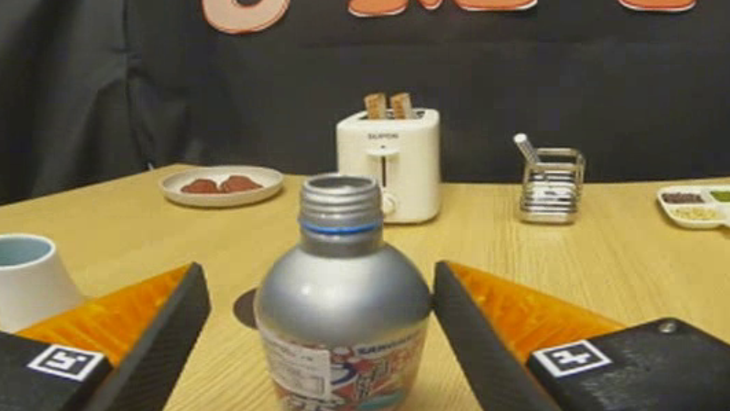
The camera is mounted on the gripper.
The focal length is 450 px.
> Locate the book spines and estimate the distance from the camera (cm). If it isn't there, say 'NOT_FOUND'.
NOT_FOUND
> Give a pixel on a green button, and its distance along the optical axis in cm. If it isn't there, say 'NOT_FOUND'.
NOT_FOUND
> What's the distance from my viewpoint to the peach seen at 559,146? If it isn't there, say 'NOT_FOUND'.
NOT_FOUND
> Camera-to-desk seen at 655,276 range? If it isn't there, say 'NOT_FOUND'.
36.2 centimeters
